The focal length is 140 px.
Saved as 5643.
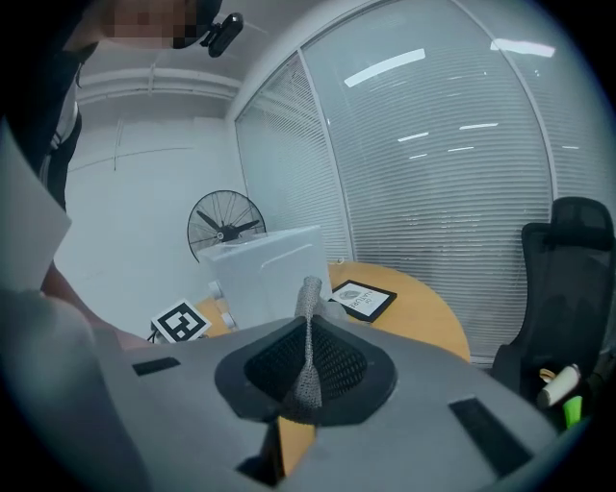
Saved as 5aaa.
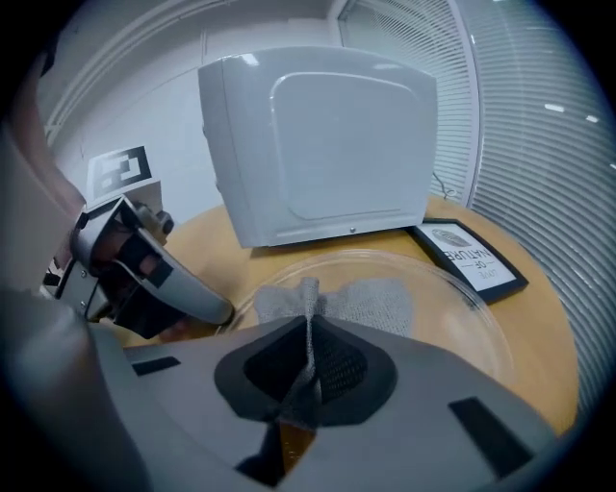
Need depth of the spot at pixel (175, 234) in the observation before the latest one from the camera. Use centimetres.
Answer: 109.1
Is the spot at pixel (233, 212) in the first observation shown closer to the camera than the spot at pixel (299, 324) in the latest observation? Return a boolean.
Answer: False
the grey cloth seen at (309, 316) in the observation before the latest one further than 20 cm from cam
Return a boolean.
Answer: False
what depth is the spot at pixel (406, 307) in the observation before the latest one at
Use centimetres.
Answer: 34.2
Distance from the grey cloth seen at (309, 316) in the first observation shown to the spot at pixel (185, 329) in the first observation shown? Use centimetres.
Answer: 18.8
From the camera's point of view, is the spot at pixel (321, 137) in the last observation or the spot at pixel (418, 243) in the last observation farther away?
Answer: spot at pixel (418, 243) in the last observation
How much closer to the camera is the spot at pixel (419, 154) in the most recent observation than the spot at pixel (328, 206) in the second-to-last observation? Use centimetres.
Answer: 73.0
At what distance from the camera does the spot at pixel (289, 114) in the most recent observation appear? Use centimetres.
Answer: 11.6
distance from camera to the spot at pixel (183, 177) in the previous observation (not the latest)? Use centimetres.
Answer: 111.9
